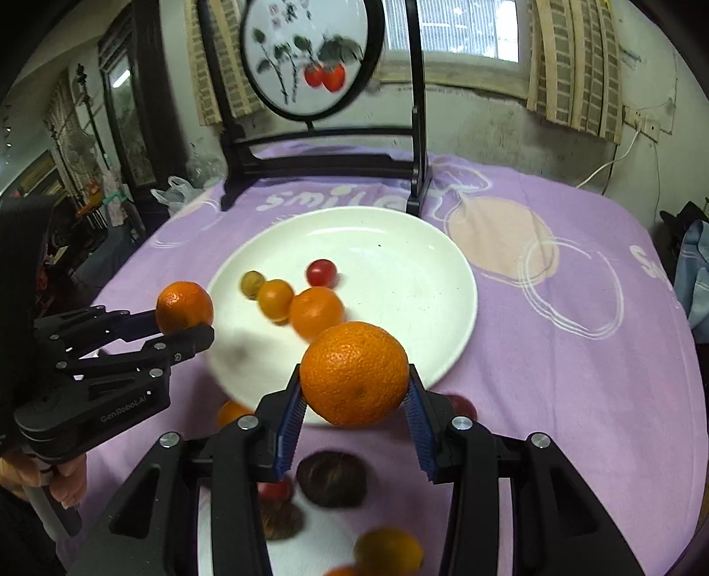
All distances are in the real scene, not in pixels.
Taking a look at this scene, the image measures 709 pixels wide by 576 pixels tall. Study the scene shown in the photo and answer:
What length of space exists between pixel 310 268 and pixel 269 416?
19.0cm

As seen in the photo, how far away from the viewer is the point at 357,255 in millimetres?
301

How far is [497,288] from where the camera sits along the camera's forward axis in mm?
251

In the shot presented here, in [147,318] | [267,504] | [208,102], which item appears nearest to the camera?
[267,504]

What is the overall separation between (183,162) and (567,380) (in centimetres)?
178.3

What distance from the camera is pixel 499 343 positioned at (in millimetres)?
213

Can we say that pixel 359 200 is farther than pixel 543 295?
Yes

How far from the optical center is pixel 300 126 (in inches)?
37.54

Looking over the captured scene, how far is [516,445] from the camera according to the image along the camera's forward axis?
6.6cm

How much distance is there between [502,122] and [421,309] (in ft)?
2.891

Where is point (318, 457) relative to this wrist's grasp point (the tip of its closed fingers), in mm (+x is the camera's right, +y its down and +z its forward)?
(-26, 63, 24)

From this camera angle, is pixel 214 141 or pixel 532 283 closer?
pixel 532 283

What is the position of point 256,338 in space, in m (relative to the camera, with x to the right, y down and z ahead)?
(-0.092, 0.033, 0.240)

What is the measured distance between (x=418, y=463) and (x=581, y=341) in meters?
0.188

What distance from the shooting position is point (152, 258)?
1.173 feet

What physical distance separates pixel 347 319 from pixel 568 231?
1.053ft

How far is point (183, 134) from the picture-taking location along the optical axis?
110.5 centimetres

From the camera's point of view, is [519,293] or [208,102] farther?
[208,102]

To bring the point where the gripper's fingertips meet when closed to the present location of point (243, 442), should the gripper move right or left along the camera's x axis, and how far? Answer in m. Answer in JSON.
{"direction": "left", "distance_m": 0.032}

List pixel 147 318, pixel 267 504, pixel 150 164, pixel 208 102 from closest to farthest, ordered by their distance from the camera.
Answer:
pixel 267 504, pixel 147 318, pixel 208 102, pixel 150 164

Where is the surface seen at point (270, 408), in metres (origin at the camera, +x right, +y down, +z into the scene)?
(-0.028, 0.035, 0.083)

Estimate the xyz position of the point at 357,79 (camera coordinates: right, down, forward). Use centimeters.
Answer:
(0.2, -27.0, 24.9)

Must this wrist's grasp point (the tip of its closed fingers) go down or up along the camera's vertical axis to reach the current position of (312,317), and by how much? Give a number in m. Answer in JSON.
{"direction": "up", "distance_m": 0.025}

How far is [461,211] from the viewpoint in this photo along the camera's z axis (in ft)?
1.098

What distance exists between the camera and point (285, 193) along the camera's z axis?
17.11 inches

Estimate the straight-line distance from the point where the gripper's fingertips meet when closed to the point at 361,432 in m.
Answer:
0.078

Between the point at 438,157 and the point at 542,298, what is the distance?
0.350 meters
